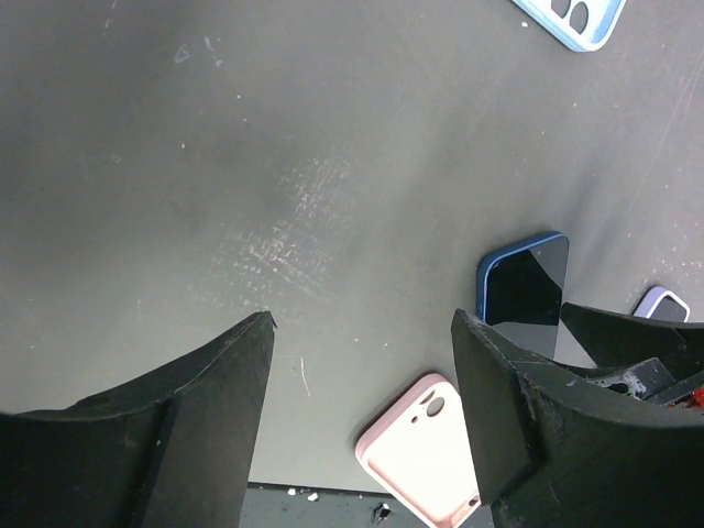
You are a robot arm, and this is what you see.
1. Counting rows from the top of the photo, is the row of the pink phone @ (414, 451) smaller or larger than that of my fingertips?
larger
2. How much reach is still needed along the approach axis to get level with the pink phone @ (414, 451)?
approx. 0.011 meters
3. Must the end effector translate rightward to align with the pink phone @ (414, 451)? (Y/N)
Y
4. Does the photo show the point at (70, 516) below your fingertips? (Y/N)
Y
